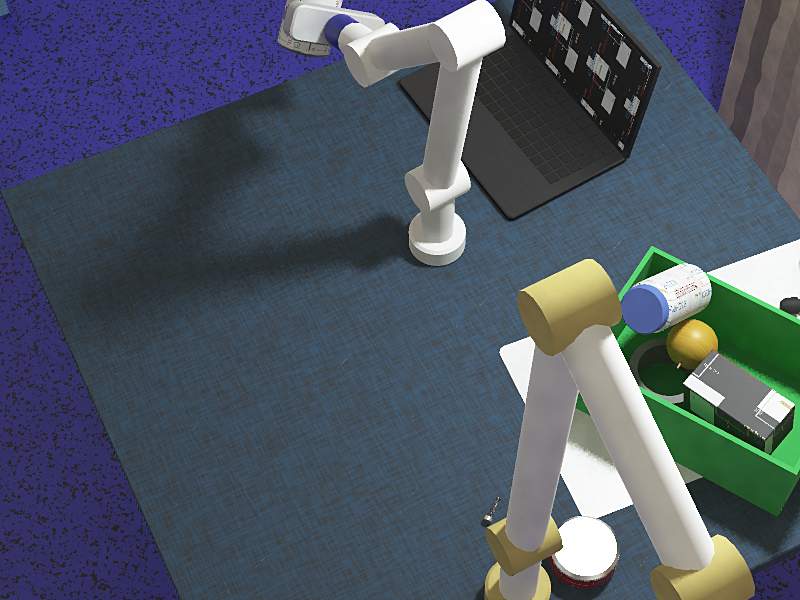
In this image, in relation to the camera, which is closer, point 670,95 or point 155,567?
point 670,95

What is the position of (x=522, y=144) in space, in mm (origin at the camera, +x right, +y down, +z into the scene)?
(177, -225, 2280)

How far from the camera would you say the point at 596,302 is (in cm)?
130.0

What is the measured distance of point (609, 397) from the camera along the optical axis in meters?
1.31

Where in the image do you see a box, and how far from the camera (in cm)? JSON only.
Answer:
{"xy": [738, 403], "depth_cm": 191.9}

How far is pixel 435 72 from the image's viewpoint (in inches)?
92.76

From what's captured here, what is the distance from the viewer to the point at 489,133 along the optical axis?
2293 mm

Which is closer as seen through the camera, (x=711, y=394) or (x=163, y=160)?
(x=711, y=394)

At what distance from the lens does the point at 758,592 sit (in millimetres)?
2646

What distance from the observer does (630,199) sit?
2241 millimetres

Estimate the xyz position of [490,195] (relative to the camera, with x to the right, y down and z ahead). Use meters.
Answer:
(0.128, -0.148, 2.237)

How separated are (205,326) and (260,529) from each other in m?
0.31

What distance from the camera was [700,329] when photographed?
199.0 cm

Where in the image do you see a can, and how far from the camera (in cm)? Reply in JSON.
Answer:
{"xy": [585, 552], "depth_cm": 191.9}

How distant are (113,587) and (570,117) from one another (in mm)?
1112

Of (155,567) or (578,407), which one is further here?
(155,567)

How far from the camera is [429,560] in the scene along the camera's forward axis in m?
1.95

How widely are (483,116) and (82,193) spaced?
1.939 feet

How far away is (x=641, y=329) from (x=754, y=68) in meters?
1.08
